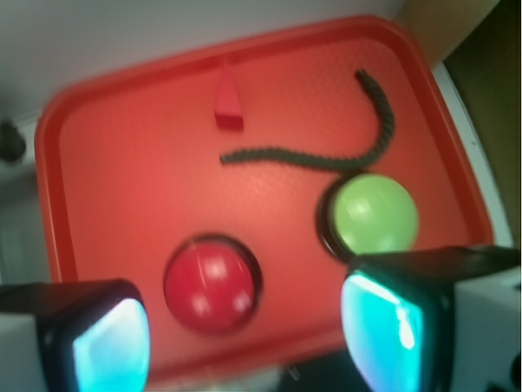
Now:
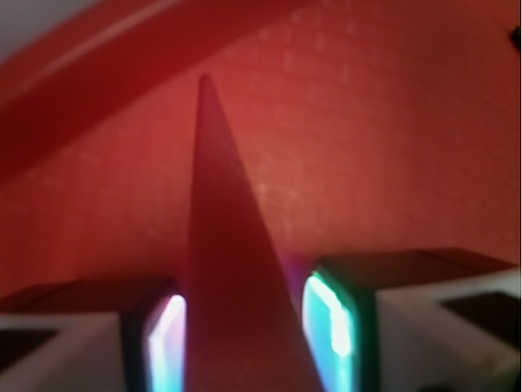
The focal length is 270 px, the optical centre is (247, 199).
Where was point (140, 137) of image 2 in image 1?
[234, 72]
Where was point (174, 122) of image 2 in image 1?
[243, 71]
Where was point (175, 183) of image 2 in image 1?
[238, 84]
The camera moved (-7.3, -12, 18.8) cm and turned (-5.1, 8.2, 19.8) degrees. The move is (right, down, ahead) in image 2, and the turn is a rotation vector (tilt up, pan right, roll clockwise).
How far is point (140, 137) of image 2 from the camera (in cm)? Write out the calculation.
In image 1: (234, 72)
Lens distortion: small
With the camera's turn undone = (234, 72) rotated by (5.1, -8.2, -19.8) degrees = (144, 57)
Disparity in y = 57 - 137 = -80 px
Pixels from centre = 57 - 199 = -142 px
Depth = (focal length * move down - pixels from centre * move ahead) / disparity = (270 * (-12) - (-142) * 18.8) / (-80) = (-3240 - (-2669.6)) / (-80) = -570.4 / (-80) = 7.1 cm
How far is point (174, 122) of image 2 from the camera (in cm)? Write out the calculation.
In image 1: (243, 71)
Lens distortion: small
With the camera's turn undone = (243, 71) rotated by (5.1, -8.2, -19.8) degrees = (153, 54)
Disparity in y = 54 - 122 = -68 px
Pixels from centre = 54 - 199 = -145 px
Depth = (focal length * move down - pixels from centre * move ahead) / disparity = (270 * (-12) - (-145) * 18.8) / (-68) = (-3240 - (-2726)) / (-68) = -514 / (-68) = 7.6 cm
